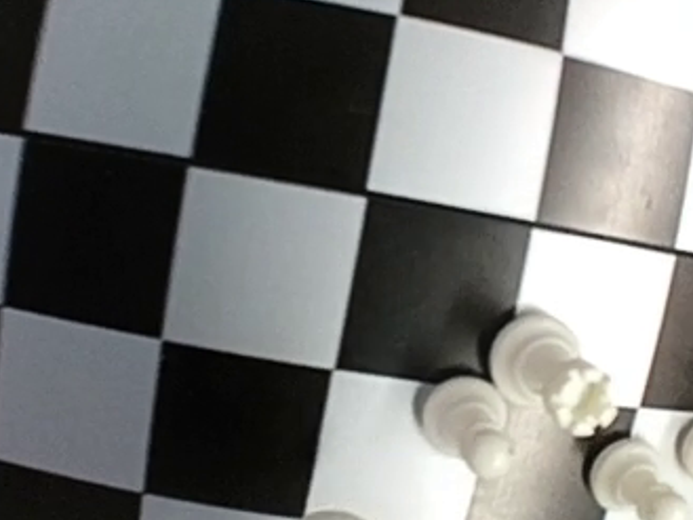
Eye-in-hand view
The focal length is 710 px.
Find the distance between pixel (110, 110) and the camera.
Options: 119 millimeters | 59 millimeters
119 millimeters
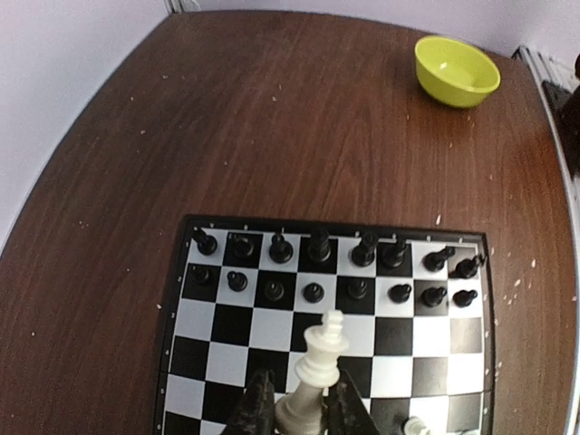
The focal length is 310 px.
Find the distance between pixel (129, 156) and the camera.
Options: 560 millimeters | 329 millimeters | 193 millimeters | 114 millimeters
329 millimeters
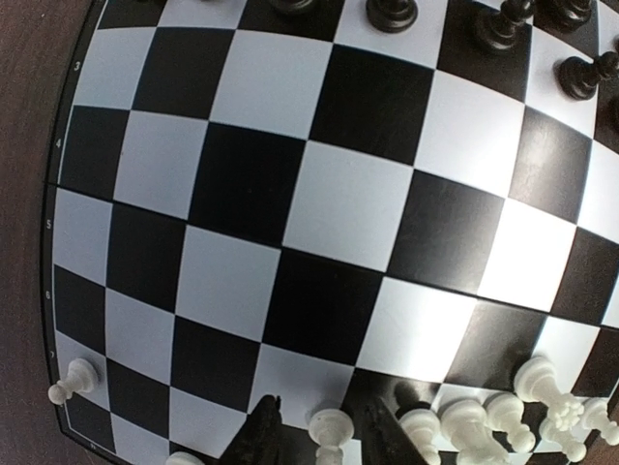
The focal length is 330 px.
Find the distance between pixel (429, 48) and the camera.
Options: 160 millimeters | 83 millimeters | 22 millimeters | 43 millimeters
83 millimeters
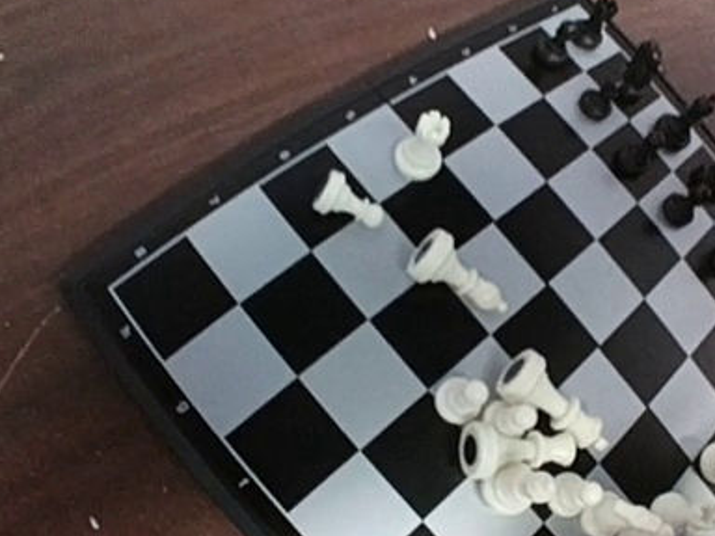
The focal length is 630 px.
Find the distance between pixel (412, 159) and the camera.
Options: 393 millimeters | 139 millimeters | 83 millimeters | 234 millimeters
234 millimeters
